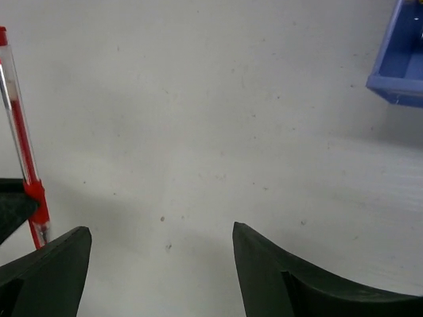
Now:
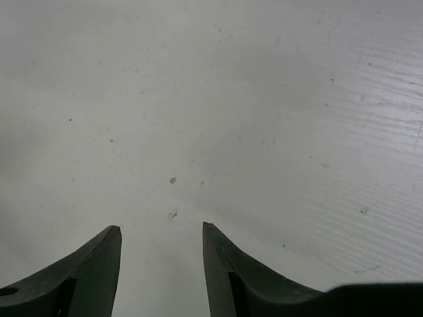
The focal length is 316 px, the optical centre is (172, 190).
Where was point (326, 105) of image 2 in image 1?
[254, 138]
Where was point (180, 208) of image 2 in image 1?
[171, 241]
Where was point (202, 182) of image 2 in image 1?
[182, 217]
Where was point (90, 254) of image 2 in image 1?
on the gripper
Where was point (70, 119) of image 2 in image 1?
[84, 181]
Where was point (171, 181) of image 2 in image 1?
[161, 220]
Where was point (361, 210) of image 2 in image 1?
[301, 223]
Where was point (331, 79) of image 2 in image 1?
[253, 116]
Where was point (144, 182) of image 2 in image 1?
[143, 223]
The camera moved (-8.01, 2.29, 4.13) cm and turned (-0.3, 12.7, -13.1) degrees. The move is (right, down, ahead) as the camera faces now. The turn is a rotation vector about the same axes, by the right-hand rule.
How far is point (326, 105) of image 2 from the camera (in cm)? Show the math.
Same point in image 1: (254, 138)
Lens distortion: small
Without the rotation = (254, 138) rotated by (0.3, -12.7, 13.1) degrees = (192, 150)
Shift in x = 192 − 326 = -134 px
Pixels from centre = 192 − 172 = 20 px
Depth = (focal length × move right − pixels from centre × move ahead) / shift = (316 × (-8.01) − 20 × 4.13) / (-134) = (-2531.16 − 82.6) / (-134) = -2613.76 / (-134) = 19.5 cm
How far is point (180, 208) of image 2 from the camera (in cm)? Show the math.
Same point in image 1: (171, 241)
Lens distortion: small
Without the rotation = (171, 241) rotated by (0.3, -12.7, 13.1) degrees = (89, 231)
Shift in x = 89 − 180 = -91 px
Pixels from centre = 89 − 172 = -83 px
Depth = (focal length × move right − pixels from centre × move ahead) / shift = (316 × (-8.01) − (-83) × 4.13) / (-91) = (-2531.16 − (-342.79)) / (-91) = -2188.37 / (-91) = 24.0 cm
